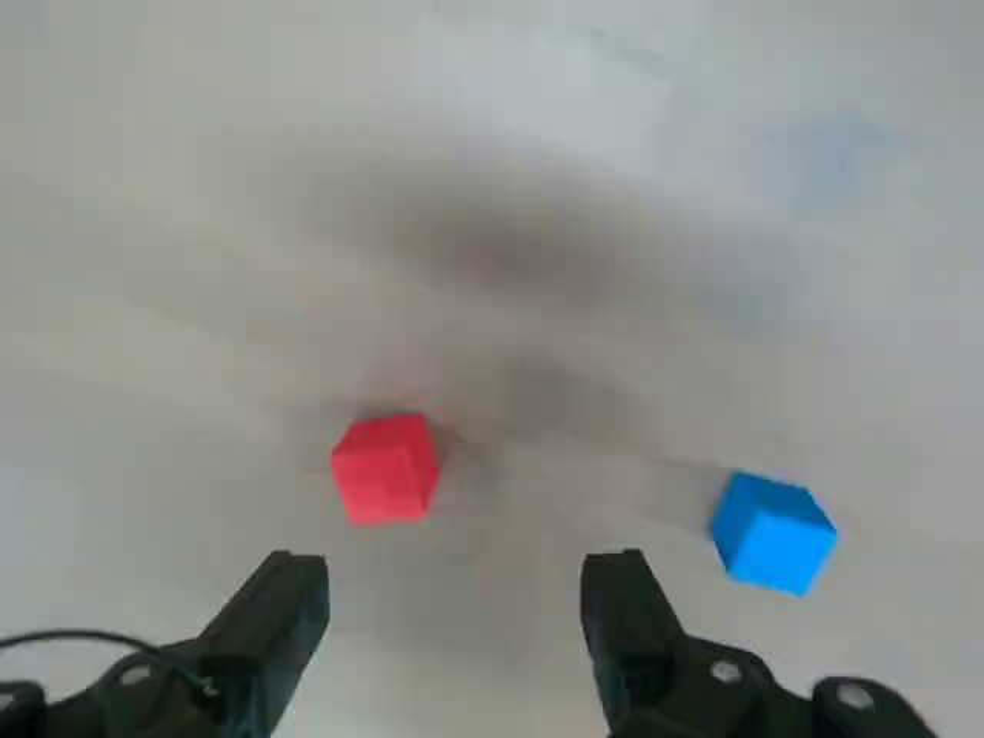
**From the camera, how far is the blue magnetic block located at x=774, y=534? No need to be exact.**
25 centimetres

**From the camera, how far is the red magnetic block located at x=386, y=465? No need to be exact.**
25 centimetres

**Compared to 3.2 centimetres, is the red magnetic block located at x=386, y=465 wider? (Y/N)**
Y

